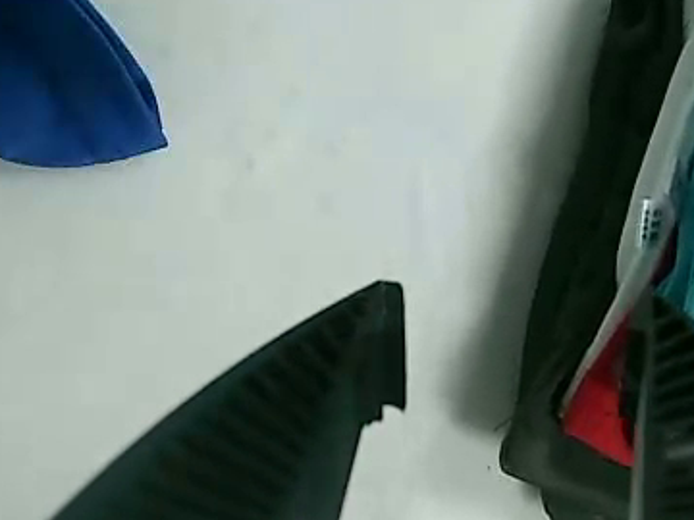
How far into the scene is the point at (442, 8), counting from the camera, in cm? About 27.1 cm
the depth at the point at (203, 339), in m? About 0.261 m
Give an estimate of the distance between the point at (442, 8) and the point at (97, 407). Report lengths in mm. About 157 mm
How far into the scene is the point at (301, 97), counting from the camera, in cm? About 26.5 cm
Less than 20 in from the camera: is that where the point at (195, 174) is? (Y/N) Y
